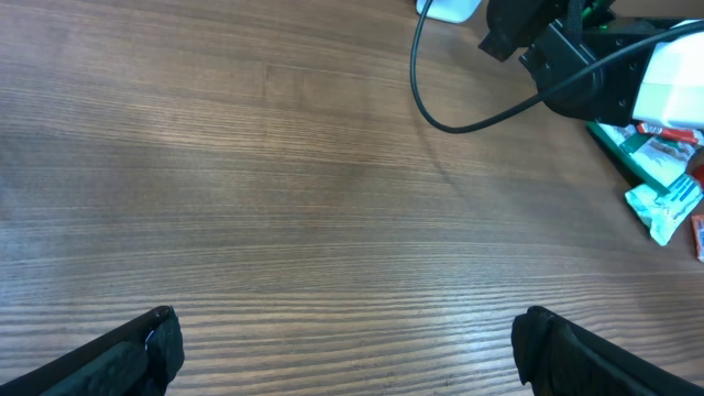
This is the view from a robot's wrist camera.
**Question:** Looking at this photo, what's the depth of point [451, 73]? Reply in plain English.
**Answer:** I'd estimate 452 millimeters.

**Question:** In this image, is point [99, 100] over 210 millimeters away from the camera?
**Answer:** Yes.

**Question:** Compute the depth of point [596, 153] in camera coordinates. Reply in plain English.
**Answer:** Approximately 508 millimeters.

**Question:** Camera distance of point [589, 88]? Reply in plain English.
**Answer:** Point [589, 88] sits about 227 millimeters away.

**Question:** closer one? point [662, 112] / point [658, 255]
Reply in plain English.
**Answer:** point [662, 112]

